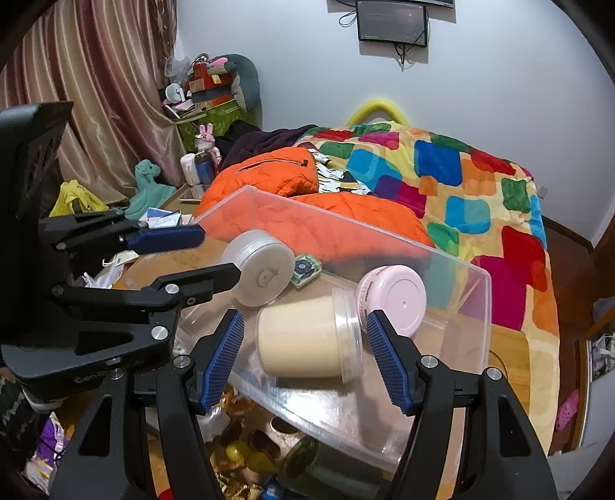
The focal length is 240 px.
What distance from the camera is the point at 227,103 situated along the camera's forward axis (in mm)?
1355

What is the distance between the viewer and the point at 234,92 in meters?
1.373

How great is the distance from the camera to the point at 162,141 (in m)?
1.413

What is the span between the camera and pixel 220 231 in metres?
0.234

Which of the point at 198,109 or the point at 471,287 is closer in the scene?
the point at 471,287

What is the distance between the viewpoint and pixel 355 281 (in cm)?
24.0

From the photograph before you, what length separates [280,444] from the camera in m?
0.135

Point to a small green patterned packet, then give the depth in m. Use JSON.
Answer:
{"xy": [306, 269], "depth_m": 0.239}

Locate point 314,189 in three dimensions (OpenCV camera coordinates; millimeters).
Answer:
(19, -111, 389)

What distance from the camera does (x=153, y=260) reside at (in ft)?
0.660

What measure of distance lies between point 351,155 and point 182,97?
1.599m

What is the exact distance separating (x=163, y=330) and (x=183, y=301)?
0.088 feet

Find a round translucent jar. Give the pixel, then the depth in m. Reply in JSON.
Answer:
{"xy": [261, 272], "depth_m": 0.201}

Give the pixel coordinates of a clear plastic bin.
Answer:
(480, 308)

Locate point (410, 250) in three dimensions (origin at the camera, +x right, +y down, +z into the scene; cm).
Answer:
(9.1, -0.4, 18.7)

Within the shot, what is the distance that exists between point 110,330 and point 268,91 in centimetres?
186.6

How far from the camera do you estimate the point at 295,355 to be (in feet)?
0.458

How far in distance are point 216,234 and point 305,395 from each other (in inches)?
6.79

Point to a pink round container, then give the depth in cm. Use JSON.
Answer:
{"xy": [392, 298], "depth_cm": 16.8}

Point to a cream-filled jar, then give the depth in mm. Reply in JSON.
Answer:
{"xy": [307, 342], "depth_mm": 140}

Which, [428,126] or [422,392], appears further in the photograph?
[428,126]
